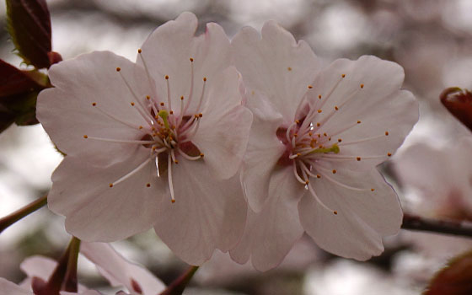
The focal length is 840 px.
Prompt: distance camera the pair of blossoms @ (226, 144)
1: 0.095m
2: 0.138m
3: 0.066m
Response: 2: 0.138m

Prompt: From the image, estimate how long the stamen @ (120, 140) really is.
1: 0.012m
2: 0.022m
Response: 1: 0.012m

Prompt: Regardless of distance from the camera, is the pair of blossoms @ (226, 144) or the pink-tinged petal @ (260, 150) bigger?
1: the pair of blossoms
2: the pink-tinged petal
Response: 1: the pair of blossoms

